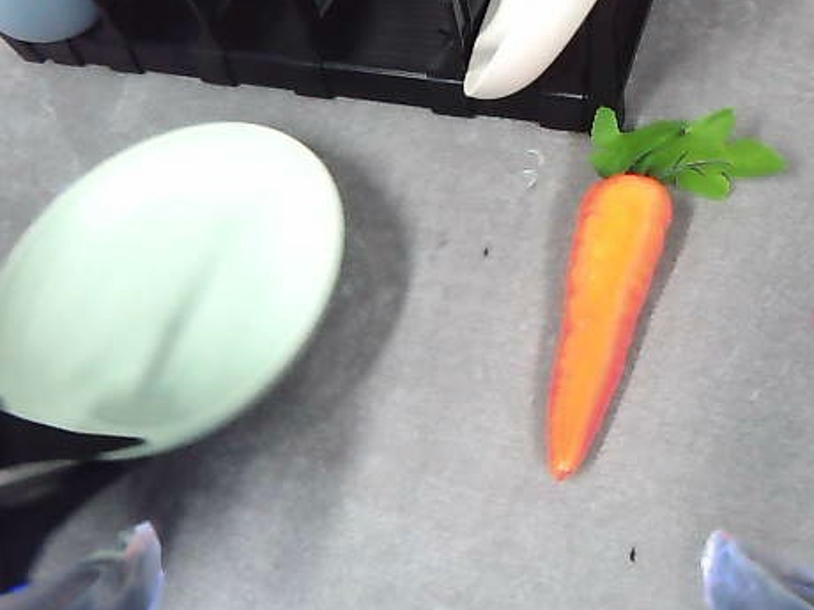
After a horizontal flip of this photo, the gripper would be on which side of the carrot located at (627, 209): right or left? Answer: Right
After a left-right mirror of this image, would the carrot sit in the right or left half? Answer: Left
